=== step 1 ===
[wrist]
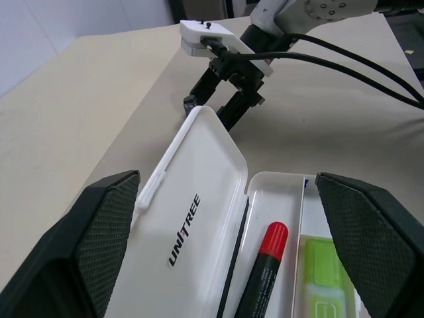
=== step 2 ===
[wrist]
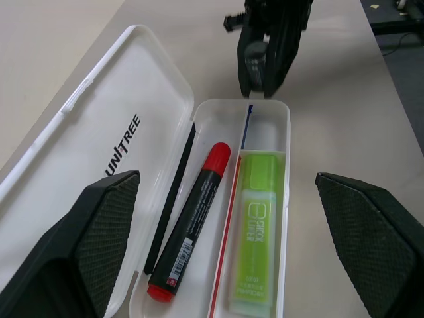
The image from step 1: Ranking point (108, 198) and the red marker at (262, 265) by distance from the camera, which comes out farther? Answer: the red marker at (262, 265)
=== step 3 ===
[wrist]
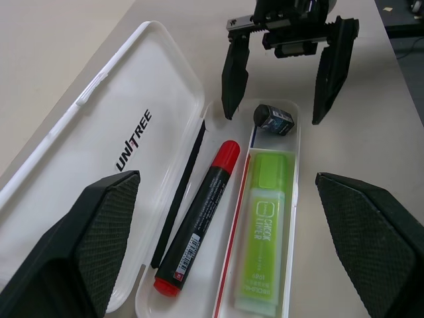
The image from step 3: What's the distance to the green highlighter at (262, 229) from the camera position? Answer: 187 mm
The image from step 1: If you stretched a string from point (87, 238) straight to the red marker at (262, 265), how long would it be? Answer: 156 mm
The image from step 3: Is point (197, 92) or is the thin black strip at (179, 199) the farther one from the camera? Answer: point (197, 92)
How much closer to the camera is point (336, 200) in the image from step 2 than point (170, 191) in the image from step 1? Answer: 80 mm
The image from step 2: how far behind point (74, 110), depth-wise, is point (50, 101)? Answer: 237 mm
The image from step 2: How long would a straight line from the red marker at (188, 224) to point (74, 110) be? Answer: 101 mm
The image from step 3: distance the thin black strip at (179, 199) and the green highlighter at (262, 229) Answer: 83 mm
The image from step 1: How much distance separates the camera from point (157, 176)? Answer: 155 mm
